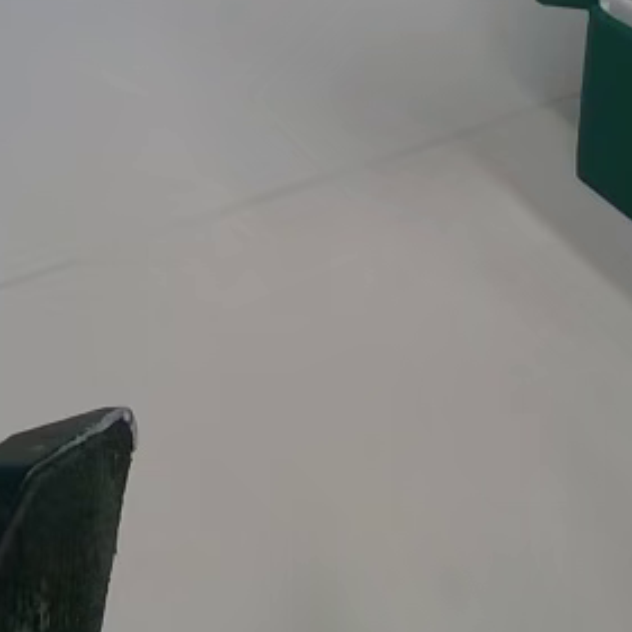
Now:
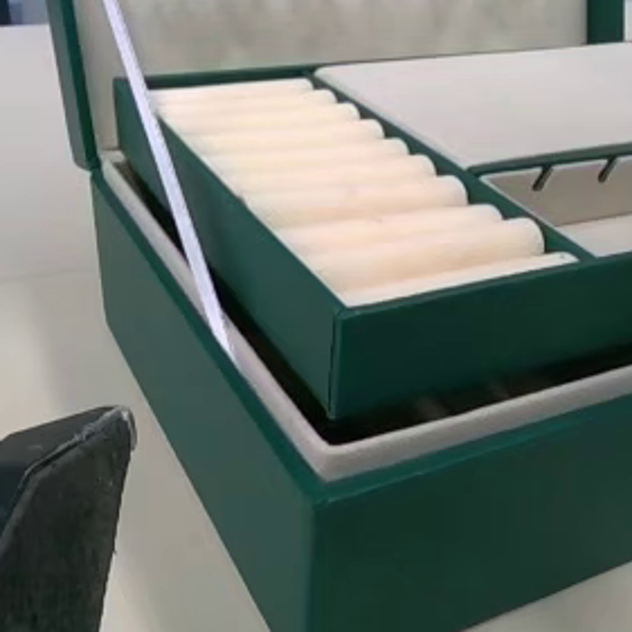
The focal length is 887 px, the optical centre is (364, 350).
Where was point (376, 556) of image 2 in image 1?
out of view
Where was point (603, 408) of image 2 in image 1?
out of view
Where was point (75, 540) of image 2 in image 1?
on the gripper
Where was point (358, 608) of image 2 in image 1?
out of view
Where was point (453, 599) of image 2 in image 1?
out of view
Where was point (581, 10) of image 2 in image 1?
out of view
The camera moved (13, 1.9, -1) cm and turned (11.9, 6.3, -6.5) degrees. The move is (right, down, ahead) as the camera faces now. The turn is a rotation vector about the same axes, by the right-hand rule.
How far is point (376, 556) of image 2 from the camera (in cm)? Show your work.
In image 1: out of view, so can't triangulate
Depth ≈ 17.1 cm
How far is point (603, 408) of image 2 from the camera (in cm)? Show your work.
In image 1: out of view, so can't triangulate
Depth ≈ 18.4 cm
